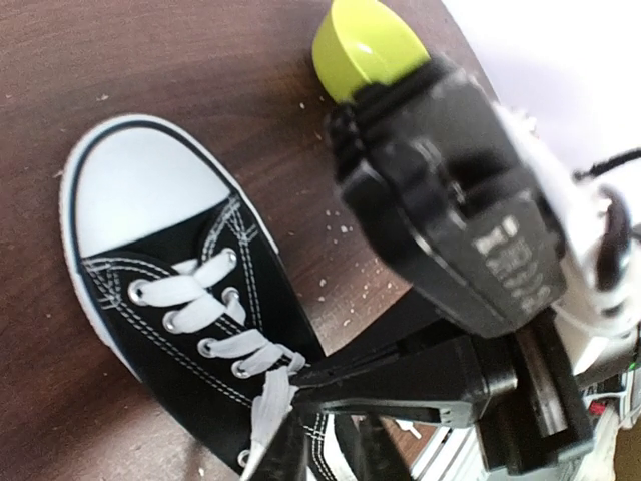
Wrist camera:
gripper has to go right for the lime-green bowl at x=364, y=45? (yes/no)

Yes.

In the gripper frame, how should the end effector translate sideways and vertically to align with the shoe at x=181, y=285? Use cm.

Go 5 centimeters to the left and 3 centimeters up.

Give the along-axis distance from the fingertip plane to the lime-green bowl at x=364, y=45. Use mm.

238 millimeters from the fingertips.

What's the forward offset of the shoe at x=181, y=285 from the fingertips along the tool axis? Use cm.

Still 3 centimeters.

